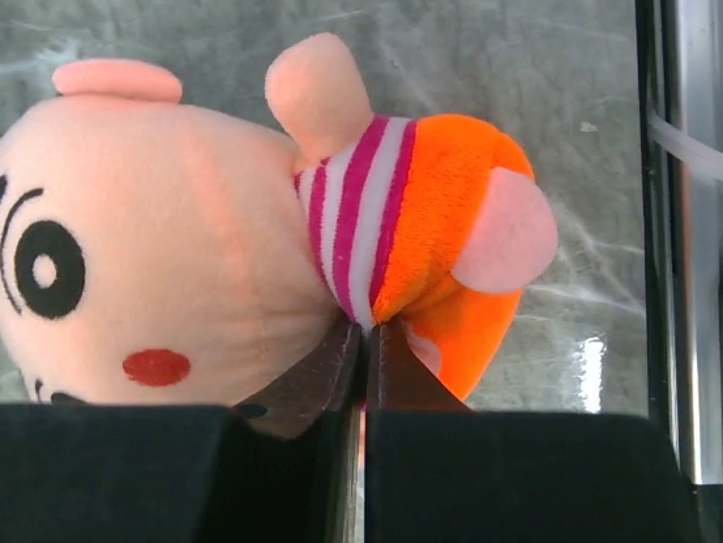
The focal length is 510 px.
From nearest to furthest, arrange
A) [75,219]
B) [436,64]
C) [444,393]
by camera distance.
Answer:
1. [444,393]
2. [75,219]
3. [436,64]

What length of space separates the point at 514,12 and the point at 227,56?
0.349 ft

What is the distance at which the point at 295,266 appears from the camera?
0.126 meters

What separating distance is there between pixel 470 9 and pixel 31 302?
15.9cm

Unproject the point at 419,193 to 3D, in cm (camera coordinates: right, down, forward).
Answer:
(1.4, -1.8, 12.1)

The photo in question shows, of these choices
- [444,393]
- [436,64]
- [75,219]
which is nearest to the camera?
[444,393]

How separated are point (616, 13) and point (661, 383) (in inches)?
5.10

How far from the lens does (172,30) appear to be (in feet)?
0.650

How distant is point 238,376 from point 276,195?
4.5 centimetres

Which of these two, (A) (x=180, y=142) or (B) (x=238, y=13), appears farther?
(B) (x=238, y=13)

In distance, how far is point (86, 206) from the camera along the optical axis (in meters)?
0.120

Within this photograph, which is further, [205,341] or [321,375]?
[205,341]

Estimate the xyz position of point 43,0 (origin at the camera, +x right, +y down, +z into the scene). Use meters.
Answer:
(-0.129, -0.110, 0.209)

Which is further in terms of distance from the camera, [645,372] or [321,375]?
[645,372]

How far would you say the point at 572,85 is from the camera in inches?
6.68

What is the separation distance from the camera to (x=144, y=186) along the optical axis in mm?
121

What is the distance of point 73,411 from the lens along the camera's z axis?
0.035 m

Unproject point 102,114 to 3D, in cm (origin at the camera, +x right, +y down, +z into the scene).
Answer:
(-6.3, -3.8, 12.6)

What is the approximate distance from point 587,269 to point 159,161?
0.467 ft

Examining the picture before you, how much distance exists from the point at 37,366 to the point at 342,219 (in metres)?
0.085

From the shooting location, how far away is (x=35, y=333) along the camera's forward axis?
0.129 meters

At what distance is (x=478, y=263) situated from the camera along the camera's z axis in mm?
126

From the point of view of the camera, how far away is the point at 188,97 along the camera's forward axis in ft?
0.659
